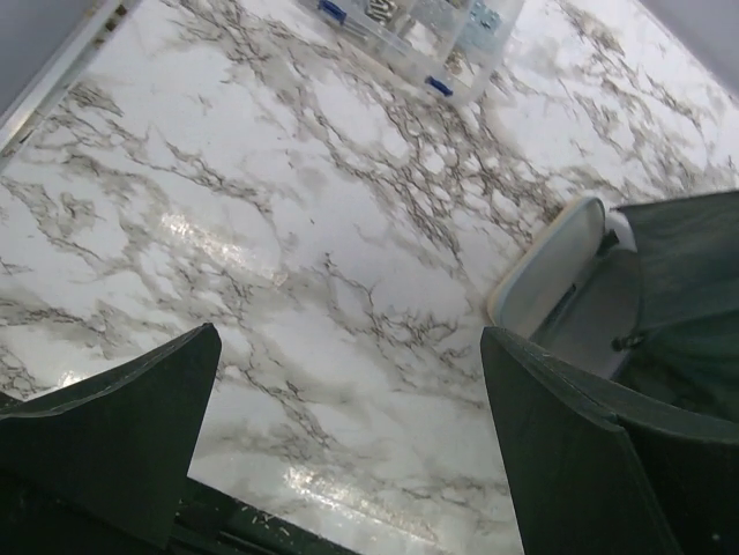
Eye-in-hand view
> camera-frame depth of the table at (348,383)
41.3 centimeters
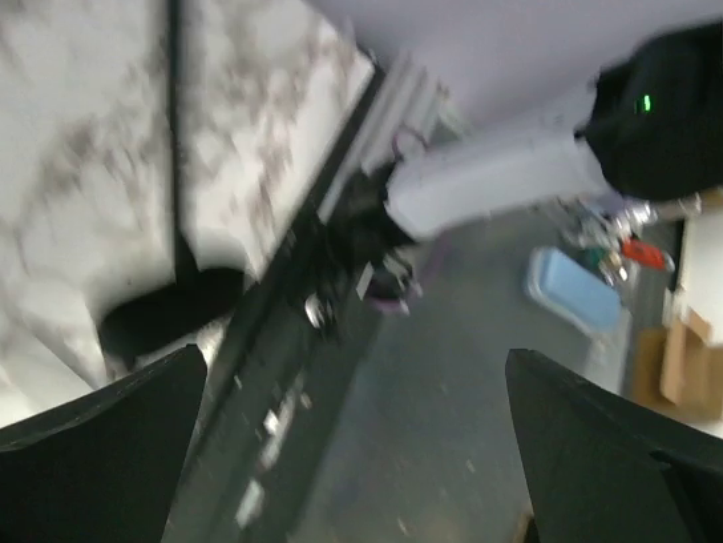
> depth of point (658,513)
6.7 centimeters
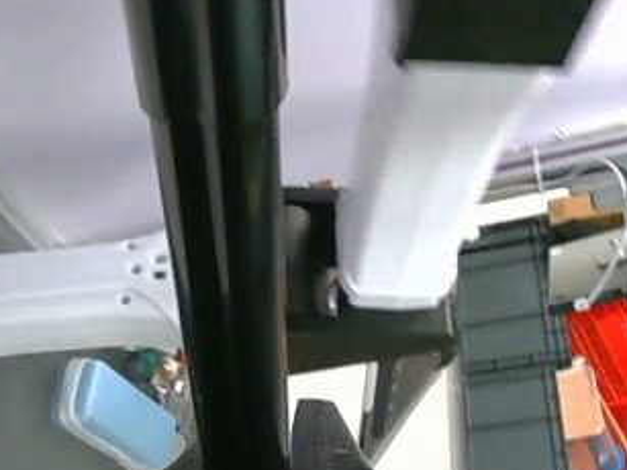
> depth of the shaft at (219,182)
6.4 centimeters
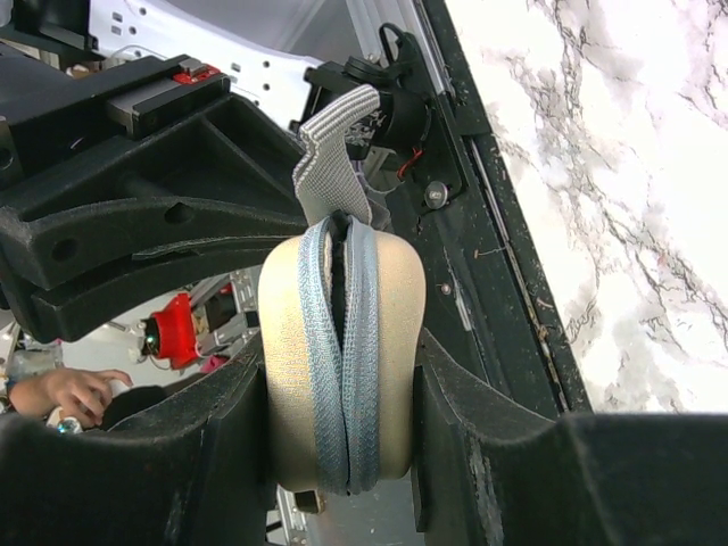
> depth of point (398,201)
52.7 centimeters
